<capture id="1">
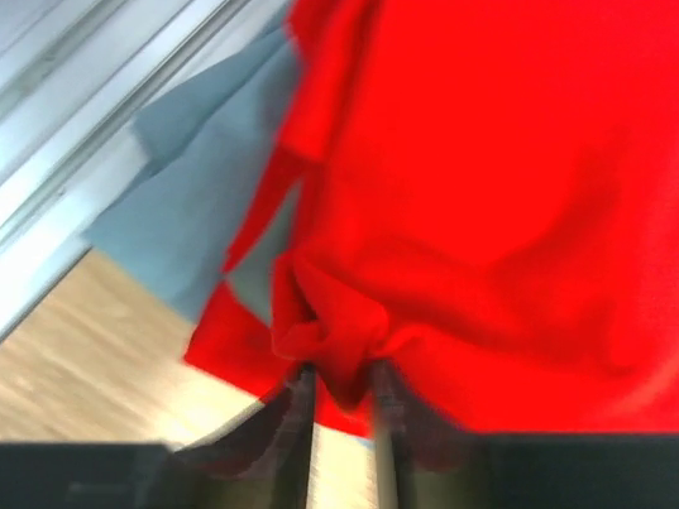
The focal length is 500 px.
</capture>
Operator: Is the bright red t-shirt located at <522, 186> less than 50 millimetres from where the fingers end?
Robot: no
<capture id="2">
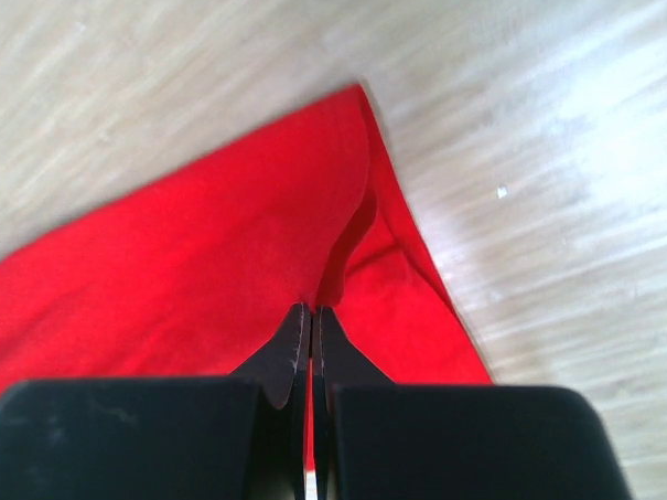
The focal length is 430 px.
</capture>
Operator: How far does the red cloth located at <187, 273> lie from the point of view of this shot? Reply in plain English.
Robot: Around 271 millimetres.
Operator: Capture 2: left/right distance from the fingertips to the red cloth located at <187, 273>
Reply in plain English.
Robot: About 81 millimetres to the left, I think.
